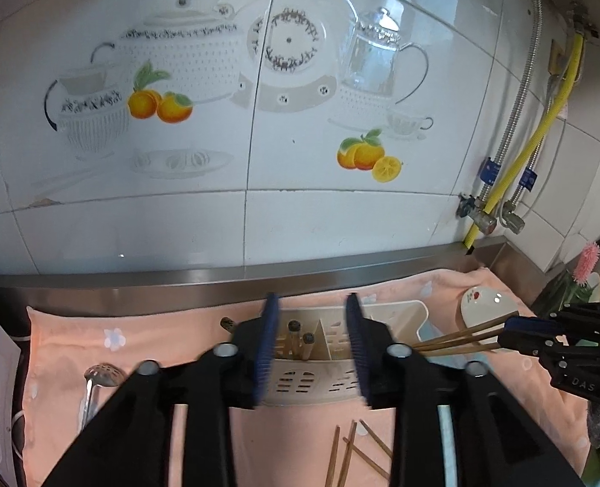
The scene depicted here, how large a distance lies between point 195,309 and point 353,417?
25.9 cm

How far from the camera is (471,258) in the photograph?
19.60 inches

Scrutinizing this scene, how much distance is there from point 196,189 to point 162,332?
0.677 feet

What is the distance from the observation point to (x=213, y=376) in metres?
0.068

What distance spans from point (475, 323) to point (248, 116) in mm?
544

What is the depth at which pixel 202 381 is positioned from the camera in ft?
0.216

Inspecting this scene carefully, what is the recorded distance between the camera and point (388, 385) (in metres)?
0.070

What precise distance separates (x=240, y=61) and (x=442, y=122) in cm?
26.9

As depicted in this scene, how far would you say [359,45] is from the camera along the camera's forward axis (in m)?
0.208

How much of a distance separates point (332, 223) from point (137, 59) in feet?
0.989

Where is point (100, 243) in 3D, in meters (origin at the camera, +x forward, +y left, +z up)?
(0.255, 0.245, -0.003)

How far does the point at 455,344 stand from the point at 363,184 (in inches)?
8.74

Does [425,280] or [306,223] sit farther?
[425,280]

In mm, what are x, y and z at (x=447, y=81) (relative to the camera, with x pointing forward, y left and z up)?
(253, -190, 211)

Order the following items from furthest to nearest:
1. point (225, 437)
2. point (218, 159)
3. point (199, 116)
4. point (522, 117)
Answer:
1. point (522, 117)
2. point (218, 159)
3. point (199, 116)
4. point (225, 437)

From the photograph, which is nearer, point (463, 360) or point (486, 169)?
point (486, 169)

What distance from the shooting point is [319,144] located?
27.1 centimetres

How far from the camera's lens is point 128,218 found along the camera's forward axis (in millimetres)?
251

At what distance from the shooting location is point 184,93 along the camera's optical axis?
195 mm

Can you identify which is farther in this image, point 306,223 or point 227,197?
point 306,223

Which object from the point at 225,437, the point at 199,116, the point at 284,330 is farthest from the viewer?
the point at 284,330

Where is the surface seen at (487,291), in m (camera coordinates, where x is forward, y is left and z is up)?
(0.487, -0.431, -0.116)

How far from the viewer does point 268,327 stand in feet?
0.322
